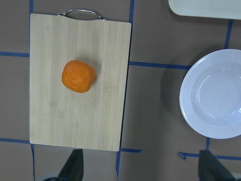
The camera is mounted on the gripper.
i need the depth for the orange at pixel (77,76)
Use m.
The orange at pixel (77,76) sits about 0.414 metres away.
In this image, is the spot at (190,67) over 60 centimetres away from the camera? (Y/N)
N
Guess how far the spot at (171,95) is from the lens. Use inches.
That's 19.5 inches.
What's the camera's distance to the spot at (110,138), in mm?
Around 510 millimetres.
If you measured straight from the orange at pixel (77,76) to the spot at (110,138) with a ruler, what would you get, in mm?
Just about 199 millimetres.
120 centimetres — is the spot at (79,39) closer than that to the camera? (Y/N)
Y
